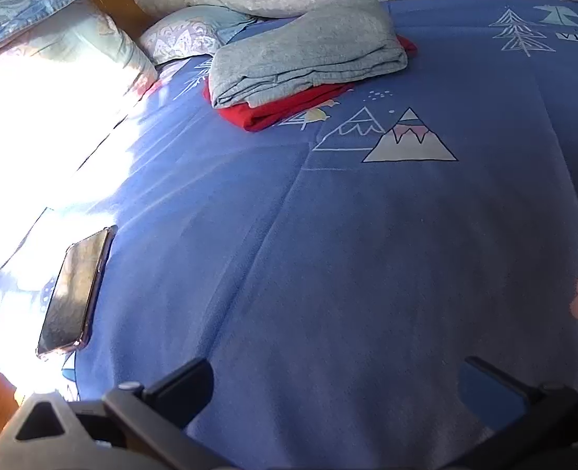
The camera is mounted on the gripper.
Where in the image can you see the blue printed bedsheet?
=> (x=383, y=236)
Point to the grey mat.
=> not in the image
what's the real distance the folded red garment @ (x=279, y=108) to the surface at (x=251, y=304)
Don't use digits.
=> eleven inches
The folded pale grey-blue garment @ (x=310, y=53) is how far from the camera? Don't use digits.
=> eighteen inches
